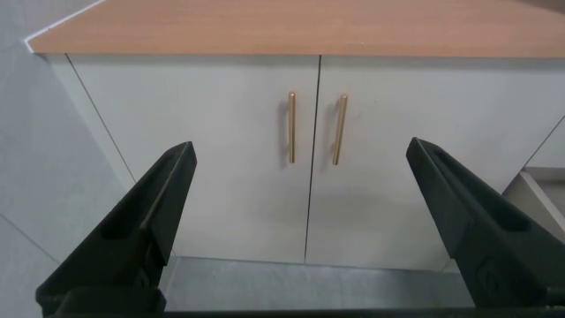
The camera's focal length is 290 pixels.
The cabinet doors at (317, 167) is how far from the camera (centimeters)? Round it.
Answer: 57 cm
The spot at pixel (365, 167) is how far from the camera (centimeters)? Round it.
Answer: 57 cm
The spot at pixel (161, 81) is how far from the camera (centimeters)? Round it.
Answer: 45 cm
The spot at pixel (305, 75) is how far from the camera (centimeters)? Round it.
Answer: 43 cm
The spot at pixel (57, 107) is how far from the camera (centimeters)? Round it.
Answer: 47 cm
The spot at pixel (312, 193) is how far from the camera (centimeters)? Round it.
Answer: 63 cm
